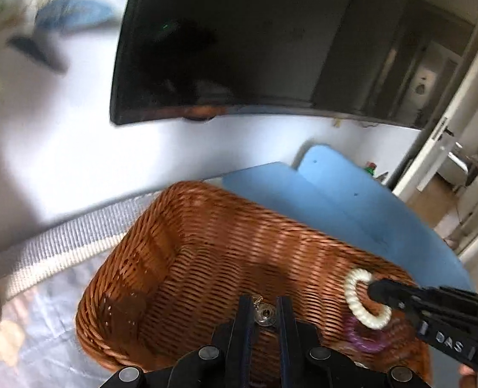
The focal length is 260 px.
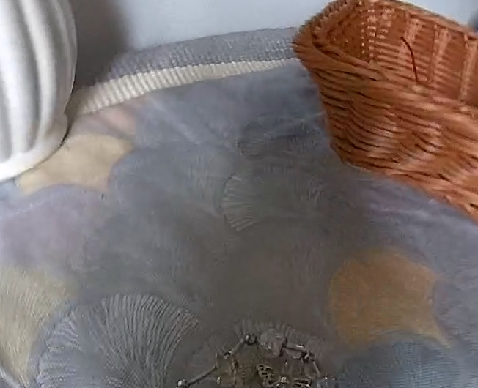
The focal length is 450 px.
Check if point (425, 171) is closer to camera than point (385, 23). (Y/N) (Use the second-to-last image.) N
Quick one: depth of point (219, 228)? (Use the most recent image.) Approximately 18 cm.
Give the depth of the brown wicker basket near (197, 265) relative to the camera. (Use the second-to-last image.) The depth is 25 cm.
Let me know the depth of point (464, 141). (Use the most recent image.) It's 17 cm away.
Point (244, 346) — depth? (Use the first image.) About 8 cm from the camera.
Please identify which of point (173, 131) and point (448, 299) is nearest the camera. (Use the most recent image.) Point (448, 299) is closer.
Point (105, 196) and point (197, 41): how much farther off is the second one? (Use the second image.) Close to 13 cm.
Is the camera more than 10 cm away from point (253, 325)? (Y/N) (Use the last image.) Y
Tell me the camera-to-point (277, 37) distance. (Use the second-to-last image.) Point (277, 37) sits about 16 cm away.
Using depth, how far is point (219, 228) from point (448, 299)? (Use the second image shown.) The distance is about 10 cm.
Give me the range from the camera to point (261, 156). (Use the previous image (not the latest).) Roughly 45 cm.
